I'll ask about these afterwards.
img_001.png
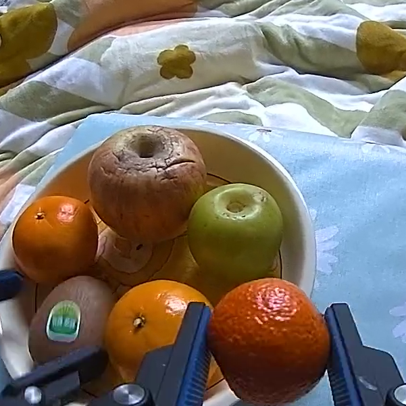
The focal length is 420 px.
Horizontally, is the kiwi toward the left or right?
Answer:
Left
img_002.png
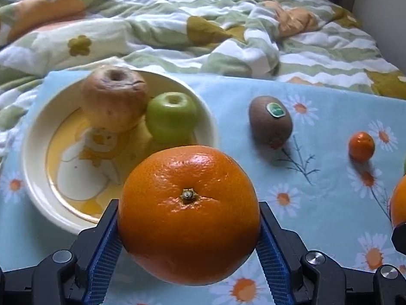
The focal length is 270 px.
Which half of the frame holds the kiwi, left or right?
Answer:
Right
